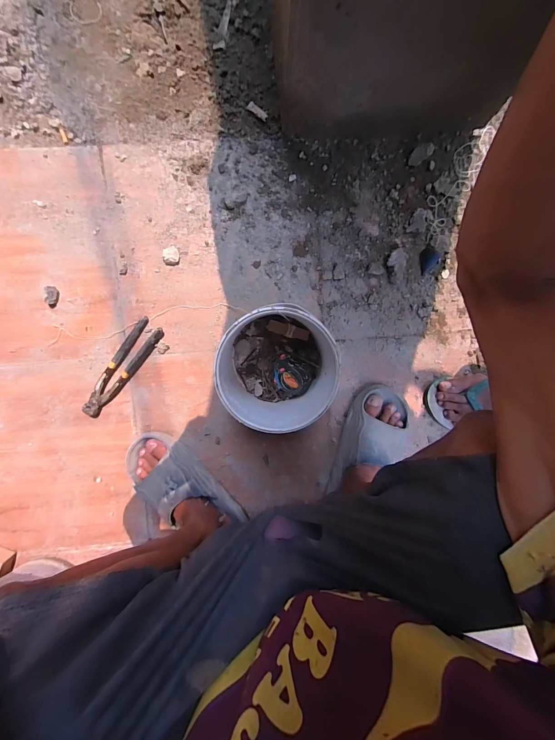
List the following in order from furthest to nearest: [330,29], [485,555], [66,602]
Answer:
1. [330,29]
2. [66,602]
3. [485,555]

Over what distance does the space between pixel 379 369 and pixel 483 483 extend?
478 mm

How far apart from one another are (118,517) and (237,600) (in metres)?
0.469

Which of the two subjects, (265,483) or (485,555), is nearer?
(485,555)

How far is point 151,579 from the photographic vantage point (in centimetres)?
30.2

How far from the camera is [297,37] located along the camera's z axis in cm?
39.2

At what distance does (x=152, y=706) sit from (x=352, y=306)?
60.8 cm

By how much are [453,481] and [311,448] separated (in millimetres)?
465

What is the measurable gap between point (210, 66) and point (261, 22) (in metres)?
0.112

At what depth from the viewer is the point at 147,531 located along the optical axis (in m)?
0.669

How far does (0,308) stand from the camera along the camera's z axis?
24.12 inches

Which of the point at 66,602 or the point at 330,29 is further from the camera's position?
the point at 330,29

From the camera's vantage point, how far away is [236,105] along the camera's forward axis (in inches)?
22.59

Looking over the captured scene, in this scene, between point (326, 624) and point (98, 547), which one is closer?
point (326, 624)

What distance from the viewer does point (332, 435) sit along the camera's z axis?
66.6 centimetres

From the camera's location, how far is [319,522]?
0.406 metres

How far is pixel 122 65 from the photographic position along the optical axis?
0.549 metres

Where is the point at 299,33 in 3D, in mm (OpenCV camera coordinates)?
(26, -412, 386)

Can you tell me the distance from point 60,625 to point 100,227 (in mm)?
625

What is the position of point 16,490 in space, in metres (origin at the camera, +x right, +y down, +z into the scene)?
(-0.541, 0.250, 0.653)

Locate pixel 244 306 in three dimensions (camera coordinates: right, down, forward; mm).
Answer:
(-67, -127, 634)

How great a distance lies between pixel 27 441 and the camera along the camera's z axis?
63.6 cm

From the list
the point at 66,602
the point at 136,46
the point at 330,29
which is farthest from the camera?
the point at 136,46
